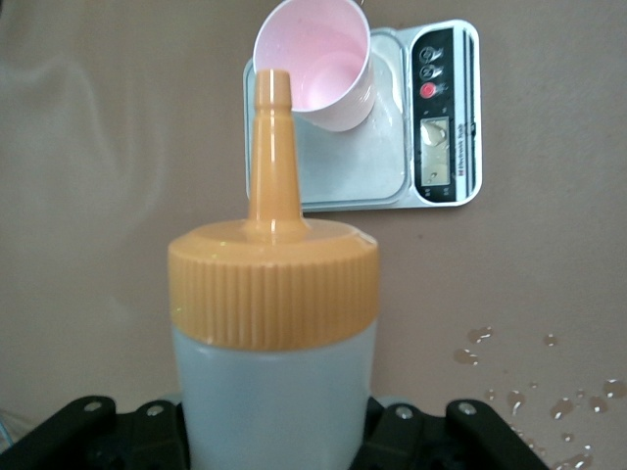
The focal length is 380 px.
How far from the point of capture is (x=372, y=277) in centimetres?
14.7

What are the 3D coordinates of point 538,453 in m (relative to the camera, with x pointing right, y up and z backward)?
(0.181, -0.177, -0.306)

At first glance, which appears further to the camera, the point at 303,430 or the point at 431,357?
the point at 431,357

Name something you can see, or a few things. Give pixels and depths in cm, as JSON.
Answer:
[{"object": "sauce", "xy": [274, 323], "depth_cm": 8.5}]

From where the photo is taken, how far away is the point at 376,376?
0.14 m

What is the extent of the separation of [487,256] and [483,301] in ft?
0.12

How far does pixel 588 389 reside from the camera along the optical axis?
11.56 inches

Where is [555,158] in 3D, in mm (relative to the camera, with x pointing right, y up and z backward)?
(189, 62, -296)

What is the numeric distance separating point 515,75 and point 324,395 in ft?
1.02

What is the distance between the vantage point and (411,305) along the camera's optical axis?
33.5 cm

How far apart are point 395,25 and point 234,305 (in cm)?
33.1

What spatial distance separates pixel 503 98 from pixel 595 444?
0.28 m

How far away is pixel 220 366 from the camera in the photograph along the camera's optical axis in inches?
3.48

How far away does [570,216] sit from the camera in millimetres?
294

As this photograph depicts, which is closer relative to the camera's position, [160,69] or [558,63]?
[558,63]

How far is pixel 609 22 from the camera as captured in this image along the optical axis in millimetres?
282

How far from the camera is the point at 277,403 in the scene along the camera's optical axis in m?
0.09

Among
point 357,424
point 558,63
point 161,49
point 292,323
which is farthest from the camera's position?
point 161,49
